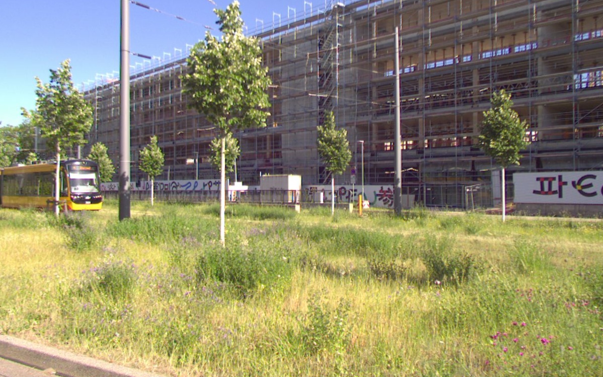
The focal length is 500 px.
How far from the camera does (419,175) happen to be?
48071mm

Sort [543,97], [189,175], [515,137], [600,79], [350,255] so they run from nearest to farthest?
[350,255], [515,137], [600,79], [543,97], [189,175]

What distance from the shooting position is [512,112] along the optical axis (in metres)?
22.5

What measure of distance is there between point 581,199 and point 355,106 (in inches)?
973

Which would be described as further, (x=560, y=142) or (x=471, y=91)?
(x=471, y=91)

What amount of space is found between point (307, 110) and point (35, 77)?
41654 mm

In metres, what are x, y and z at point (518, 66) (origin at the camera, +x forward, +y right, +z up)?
(43.07, 18.51, 10.12)

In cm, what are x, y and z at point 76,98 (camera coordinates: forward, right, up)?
(1822, -827, 321)

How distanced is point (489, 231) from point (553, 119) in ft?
91.2

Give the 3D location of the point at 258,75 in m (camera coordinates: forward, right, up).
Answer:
(11.58, -0.99, 2.54)

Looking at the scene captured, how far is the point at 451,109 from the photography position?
1804 inches

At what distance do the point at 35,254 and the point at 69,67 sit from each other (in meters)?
12.1

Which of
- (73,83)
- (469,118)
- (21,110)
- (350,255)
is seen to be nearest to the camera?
(350,255)

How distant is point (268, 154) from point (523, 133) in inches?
1692

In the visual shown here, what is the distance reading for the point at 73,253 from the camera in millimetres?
8864

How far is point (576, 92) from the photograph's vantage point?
38701 mm

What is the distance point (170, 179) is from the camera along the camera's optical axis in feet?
256

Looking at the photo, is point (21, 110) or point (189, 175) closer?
point (21, 110)

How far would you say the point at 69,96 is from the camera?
18073mm

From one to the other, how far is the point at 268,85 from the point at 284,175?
49065mm

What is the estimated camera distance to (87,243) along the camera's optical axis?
368 inches

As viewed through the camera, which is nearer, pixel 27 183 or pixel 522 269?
pixel 522 269

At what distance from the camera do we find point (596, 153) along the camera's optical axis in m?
36.4
